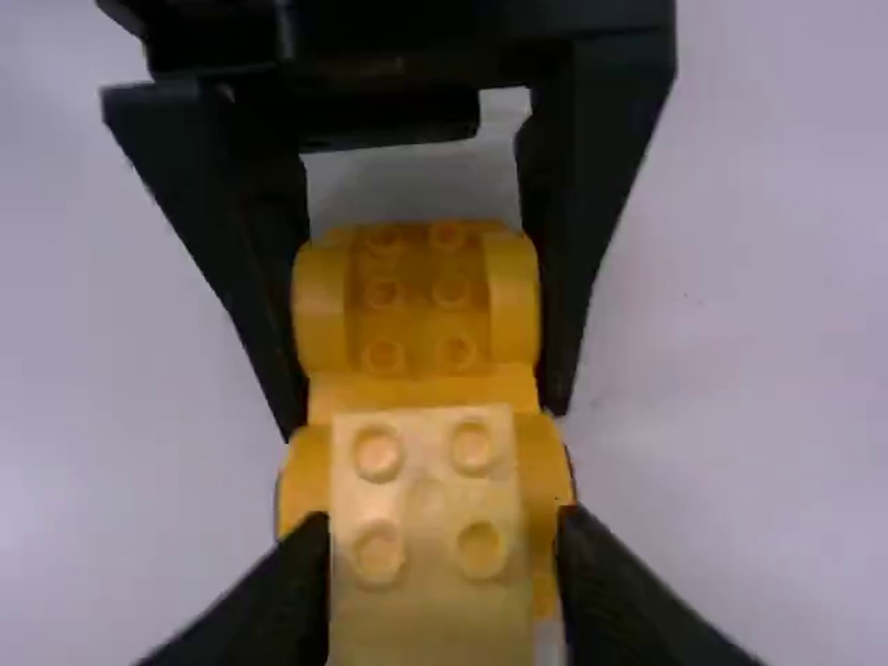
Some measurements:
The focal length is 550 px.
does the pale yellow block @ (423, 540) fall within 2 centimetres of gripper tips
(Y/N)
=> Y
